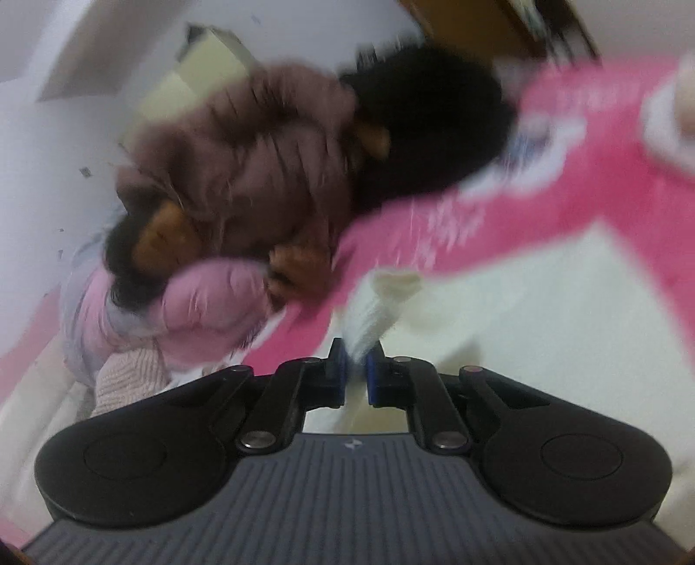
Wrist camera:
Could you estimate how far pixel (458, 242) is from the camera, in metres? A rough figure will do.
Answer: ~0.36 m
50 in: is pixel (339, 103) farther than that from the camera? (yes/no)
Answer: No
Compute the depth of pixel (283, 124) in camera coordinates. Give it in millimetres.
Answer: ~631 mm
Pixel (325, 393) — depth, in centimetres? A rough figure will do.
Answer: ~9 cm
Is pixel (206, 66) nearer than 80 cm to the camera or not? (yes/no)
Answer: No
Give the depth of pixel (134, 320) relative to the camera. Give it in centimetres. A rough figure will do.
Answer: ~56 cm
